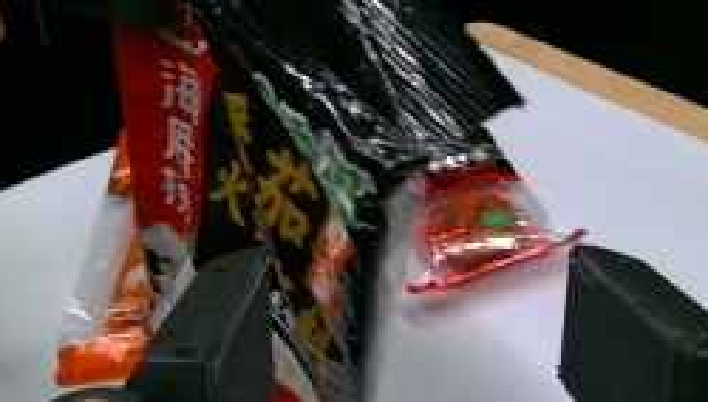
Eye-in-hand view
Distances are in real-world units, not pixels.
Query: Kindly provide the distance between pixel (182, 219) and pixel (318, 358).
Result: 0.078 m
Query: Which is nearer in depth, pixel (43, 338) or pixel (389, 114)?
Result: pixel (389, 114)
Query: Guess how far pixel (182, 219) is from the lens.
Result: 0.210 m
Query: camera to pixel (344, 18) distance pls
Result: 0.142 m
